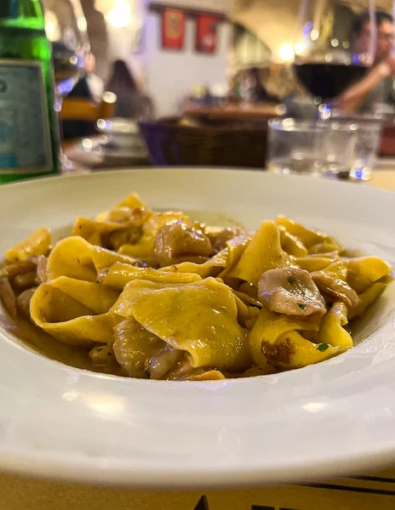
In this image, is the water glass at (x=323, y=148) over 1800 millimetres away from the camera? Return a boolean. false
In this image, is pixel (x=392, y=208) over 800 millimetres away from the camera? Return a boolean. false
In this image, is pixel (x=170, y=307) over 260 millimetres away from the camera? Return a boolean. true
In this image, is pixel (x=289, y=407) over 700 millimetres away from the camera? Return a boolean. false
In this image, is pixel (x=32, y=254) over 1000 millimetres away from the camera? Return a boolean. false
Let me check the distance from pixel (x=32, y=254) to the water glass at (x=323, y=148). Close to 38.9 centimetres.
